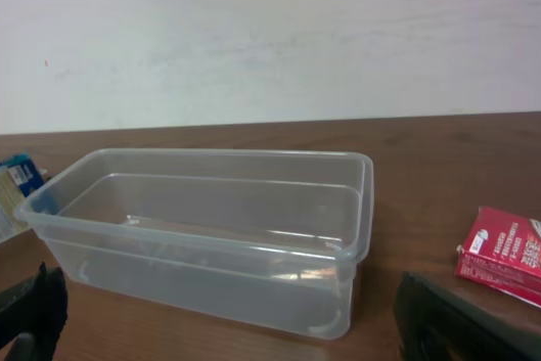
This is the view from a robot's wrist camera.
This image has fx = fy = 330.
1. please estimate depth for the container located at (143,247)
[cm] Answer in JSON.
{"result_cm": 26.2}
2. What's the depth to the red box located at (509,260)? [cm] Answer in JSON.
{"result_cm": 24.6}
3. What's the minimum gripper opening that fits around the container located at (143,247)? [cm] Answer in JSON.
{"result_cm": 15.5}
